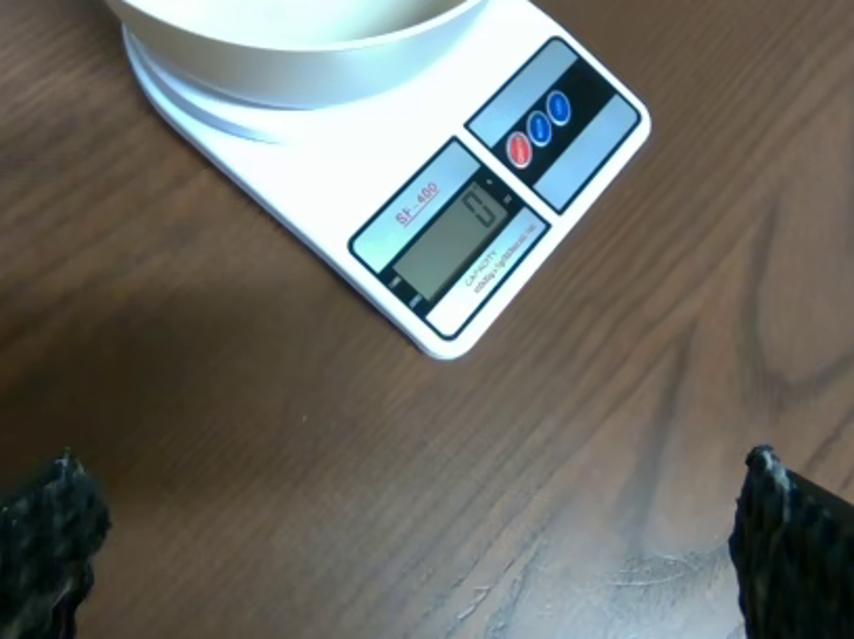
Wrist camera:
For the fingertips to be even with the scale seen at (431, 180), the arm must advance 18.9 cm.
